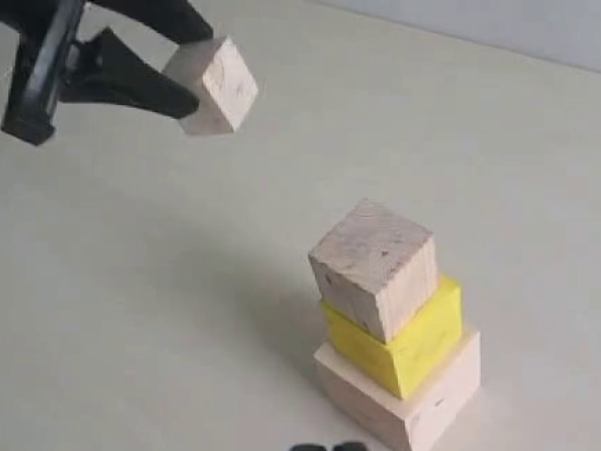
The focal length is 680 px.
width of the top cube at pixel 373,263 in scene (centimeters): 7
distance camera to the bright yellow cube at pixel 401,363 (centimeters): 40
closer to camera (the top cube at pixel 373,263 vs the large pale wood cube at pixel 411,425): top cube
